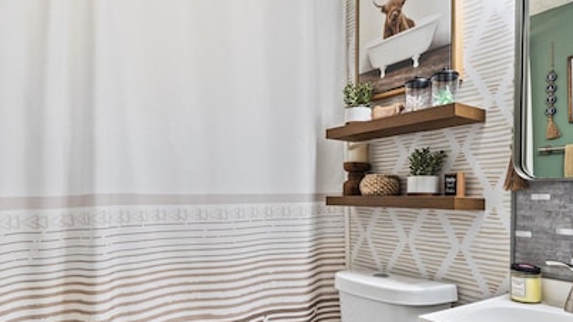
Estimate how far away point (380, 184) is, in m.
1.574
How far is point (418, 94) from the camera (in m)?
1.418
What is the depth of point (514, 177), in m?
1.200
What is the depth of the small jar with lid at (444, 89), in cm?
133.8
